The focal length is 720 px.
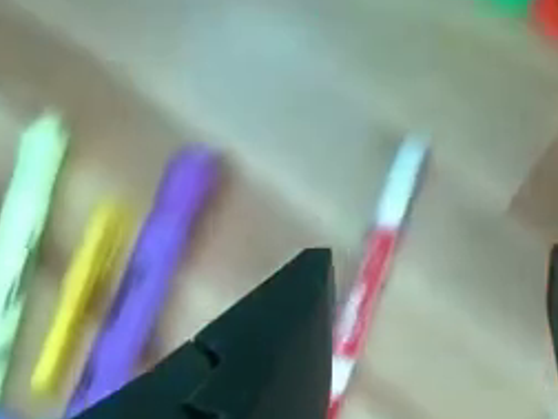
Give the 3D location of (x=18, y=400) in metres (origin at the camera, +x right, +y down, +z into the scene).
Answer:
(-0.105, 0.078, 0.320)

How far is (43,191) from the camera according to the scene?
0.303 meters

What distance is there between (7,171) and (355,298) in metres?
0.165

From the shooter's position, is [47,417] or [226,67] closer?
[226,67]

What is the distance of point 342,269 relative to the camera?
0.261 m

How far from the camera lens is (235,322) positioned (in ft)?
0.269

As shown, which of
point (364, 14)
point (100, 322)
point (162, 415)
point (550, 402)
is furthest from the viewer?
point (100, 322)

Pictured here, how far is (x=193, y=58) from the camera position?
0.286 m

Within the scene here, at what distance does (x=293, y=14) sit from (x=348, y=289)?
4.08 inches

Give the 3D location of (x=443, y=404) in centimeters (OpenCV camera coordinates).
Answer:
(5.7, 6.7, 24.7)

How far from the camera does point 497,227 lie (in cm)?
23.8

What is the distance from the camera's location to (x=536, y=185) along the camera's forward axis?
0.232 meters

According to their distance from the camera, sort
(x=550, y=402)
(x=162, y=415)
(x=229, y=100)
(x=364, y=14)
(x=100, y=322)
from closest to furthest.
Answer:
(x=162, y=415) < (x=550, y=402) < (x=364, y=14) < (x=229, y=100) < (x=100, y=322)

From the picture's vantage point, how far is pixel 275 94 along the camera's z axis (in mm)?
271

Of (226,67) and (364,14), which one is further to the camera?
(226,67)

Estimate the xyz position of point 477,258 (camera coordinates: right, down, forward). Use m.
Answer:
(0.068, 0.017, 0.241)

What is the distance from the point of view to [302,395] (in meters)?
0.084

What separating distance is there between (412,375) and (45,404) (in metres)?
0.155

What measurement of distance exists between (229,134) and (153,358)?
0.092 metres

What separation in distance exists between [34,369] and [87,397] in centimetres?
4.0

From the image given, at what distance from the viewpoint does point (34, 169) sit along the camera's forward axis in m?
0.301

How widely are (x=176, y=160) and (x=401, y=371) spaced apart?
11.2cm

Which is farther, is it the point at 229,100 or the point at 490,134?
the point at 229,100
